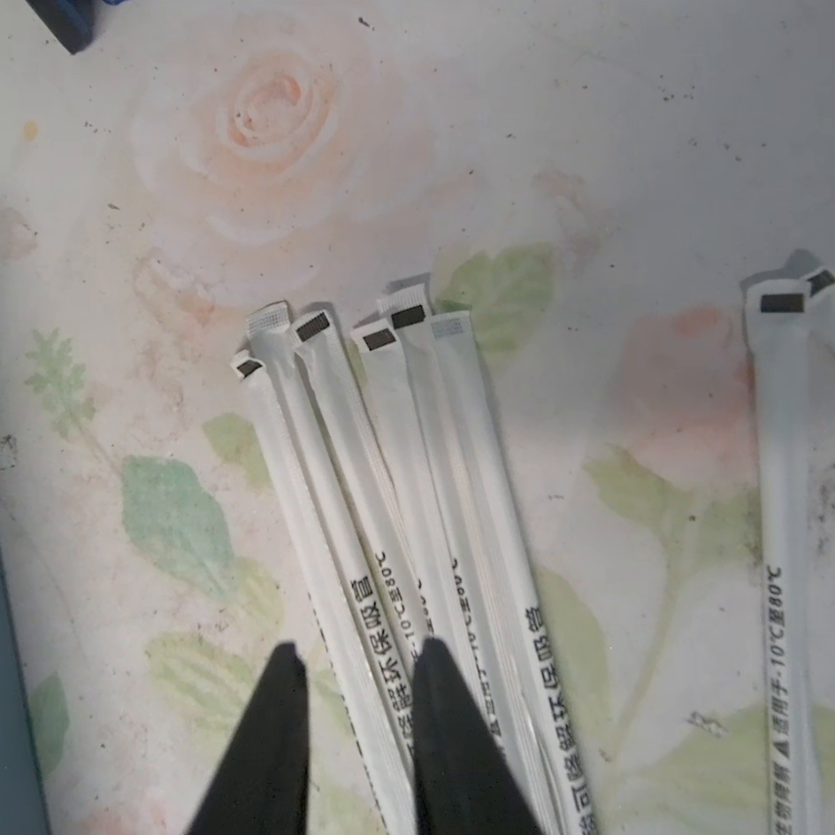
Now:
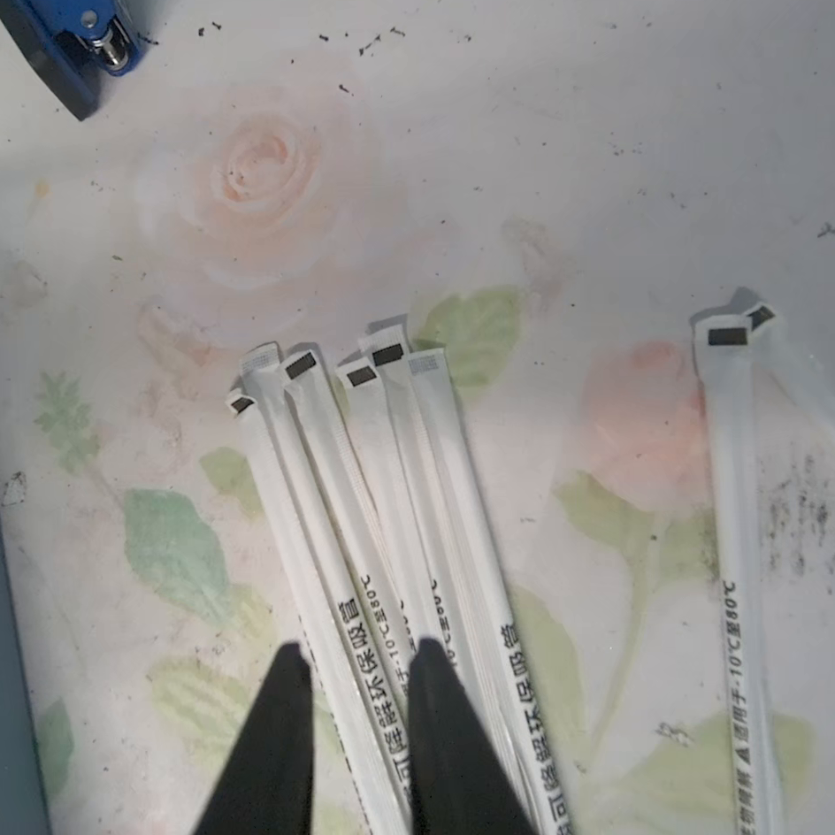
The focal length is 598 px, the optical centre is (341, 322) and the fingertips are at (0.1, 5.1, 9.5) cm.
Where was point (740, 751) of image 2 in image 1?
[778, 744]
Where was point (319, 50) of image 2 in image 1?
out of view
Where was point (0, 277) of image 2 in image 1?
out of view
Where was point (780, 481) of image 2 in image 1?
[832, 461]
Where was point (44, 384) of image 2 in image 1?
[35, 342]
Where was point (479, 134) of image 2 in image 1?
[514, 75]
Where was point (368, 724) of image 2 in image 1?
[380, 708]
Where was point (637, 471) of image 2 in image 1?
[676, 446]
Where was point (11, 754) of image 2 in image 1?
[2, 729]
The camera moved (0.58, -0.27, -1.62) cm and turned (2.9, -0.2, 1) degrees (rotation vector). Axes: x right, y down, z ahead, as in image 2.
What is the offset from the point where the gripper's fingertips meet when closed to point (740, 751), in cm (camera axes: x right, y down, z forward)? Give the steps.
Same point in image 1: (778, 744)
Lens distortion: small
Without the rotation = (778, 744) rotated by (-2.9, 0.2, -1) degrees = (806, 784)
Disparity in x = 806 - 740 = 66 px
Pixels from centre = 806 - 341 = 465 px
Depth = (focal length * move right - pixels from centre * move ahead) / disparity = (598 * 0.58 - 465 * (-1.62)) / 66 = (346.84 - (-753.3)) / 66 = 1100.14 / 66 = 16.7 cm
Right of the camera: about 11.2 cm
Down from the camera: about 11.2 cm
Offset = (right, down, depth) - fingertips = (11.2, 11.2, 16.7) - (0.1, 5.1, 9.5) = (11.1, 6.1, 7.2) cm
Would the fingertips close on that exact spot? no
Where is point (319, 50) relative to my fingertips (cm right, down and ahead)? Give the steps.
Same point in image 1: out of view, so can't triangulate
Estimated depth: about 22.0 cm
Right of the camera: about -0.8 cm
Down from the camera: about -9.4 cm
Offset = (right, down, depth) - fingertips = (-0.8, -9.4, 22.0) - (0.1, 5.1, 9.5) = (-0.9, -14.5, 12.5) cm
Would the fingertips close on that exact spot? no
